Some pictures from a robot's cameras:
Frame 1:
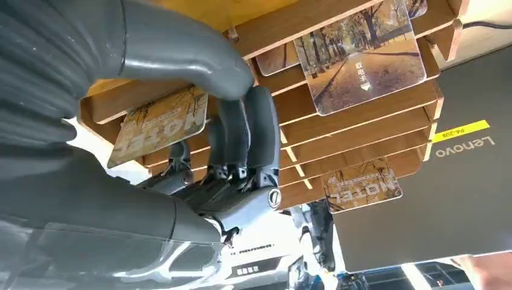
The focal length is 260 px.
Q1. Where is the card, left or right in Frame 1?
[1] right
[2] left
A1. [1] right

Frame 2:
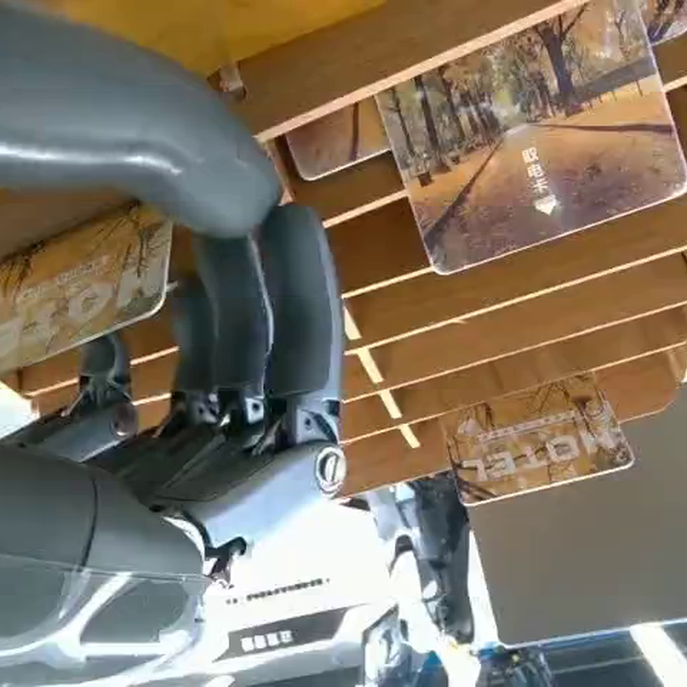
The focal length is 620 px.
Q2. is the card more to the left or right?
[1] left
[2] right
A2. [2] right

